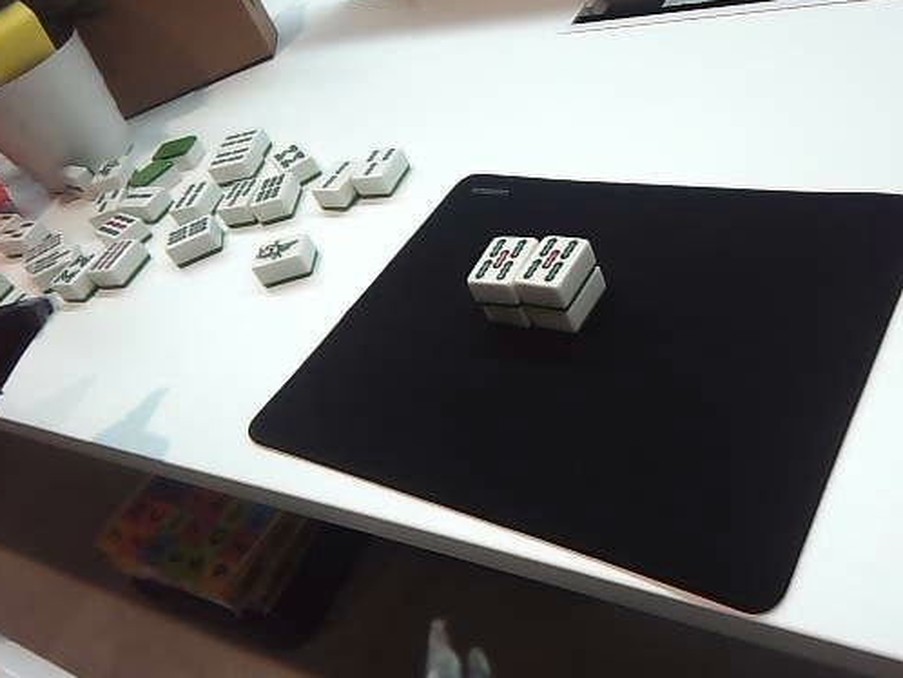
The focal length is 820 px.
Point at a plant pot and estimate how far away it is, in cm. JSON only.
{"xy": [53, 118], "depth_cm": 91.0}
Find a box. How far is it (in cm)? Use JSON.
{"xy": [184, 22], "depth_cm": 101.1}
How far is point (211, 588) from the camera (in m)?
1.271
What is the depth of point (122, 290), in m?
0.750
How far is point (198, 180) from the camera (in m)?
0.867
